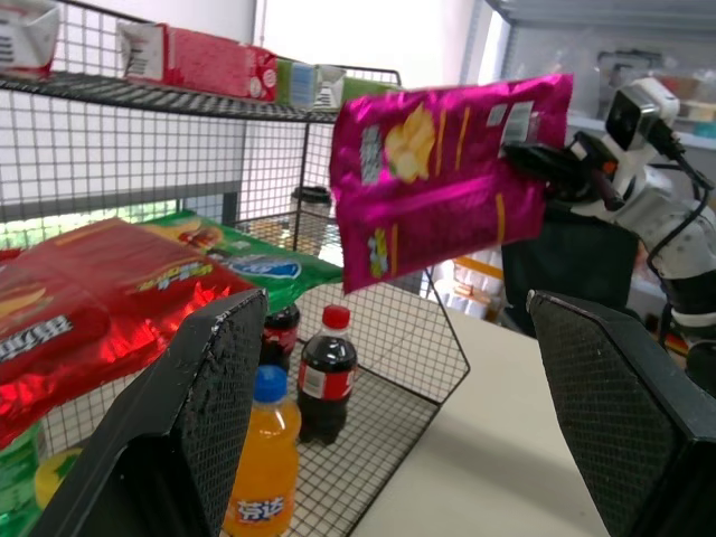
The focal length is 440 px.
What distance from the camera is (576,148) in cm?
39.3

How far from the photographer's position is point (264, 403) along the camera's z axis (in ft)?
1.018

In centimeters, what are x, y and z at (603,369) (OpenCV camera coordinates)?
(4.1, 1.7, 7.3)

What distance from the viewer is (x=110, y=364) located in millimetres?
195

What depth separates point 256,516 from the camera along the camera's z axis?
0.327 meters

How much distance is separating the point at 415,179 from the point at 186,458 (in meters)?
0.298

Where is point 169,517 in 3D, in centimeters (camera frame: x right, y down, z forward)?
(-2.6, 3.4, 6.0)

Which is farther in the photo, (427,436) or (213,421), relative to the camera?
(427,436)

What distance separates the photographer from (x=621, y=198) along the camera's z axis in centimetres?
37.9

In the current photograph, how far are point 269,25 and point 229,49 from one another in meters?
0.794

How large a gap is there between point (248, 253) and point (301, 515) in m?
0.241

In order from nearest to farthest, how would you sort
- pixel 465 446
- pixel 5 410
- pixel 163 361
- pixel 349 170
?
pixel 163 361, pixel 5 410, pixel 349 170, pixel 465 446

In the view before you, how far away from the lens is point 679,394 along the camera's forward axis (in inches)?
2.41

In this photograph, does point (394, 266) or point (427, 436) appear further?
point (427, 436)

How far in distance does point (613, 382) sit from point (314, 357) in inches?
14.69

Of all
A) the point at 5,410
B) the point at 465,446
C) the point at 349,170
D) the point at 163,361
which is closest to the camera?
the point at 163,361

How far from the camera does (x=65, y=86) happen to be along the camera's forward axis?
0.741 ft

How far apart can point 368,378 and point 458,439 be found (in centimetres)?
13.9

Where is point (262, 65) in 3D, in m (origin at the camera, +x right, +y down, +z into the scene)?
(-0.078, -0.168, 0.357)

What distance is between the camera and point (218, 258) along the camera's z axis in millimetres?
349

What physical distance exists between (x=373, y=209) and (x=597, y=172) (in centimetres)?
21.4

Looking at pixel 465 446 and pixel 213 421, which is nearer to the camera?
pixel 213 421

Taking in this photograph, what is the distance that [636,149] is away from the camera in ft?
1.228
